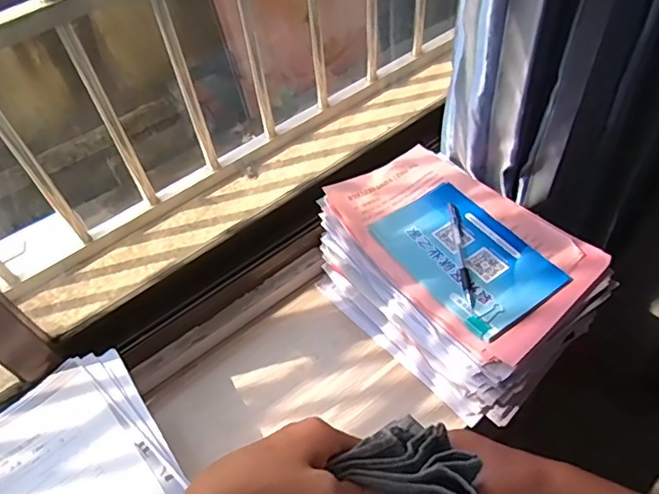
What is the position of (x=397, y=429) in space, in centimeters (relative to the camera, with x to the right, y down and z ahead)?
(5.8, 15.4, 46.0)

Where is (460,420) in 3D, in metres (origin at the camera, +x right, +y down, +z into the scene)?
(0.166, 0.220, 0.688)

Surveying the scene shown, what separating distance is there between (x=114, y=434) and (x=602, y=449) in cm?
169.5

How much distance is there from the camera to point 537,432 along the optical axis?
1812 millimetres

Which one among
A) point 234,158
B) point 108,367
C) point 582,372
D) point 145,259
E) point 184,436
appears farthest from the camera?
point 582,372

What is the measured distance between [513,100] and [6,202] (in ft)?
2.470

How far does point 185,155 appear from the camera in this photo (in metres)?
1.111

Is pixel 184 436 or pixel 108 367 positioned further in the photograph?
pixel 184 436

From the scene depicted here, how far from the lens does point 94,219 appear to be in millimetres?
2321

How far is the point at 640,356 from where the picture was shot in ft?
5.562

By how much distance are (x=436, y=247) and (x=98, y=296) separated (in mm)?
502

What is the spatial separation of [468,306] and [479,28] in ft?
1.039

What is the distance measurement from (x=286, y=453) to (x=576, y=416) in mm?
1721

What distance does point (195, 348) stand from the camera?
0.750m

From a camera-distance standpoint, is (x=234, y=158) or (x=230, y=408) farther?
(x=234, y=158)

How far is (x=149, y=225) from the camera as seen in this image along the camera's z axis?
88.0 centimetres

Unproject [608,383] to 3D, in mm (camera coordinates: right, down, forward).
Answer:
(905, 443, 1765)

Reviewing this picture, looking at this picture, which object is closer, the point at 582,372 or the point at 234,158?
the point at 234,158

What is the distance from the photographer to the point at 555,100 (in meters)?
0.673

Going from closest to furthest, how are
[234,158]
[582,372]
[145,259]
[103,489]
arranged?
1. [103,489]
2. [145,259]
3. [234,158]
4. [582,372]

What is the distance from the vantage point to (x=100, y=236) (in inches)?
33.74

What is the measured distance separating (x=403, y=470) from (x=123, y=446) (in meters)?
0.335

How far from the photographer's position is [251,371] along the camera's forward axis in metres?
0.751
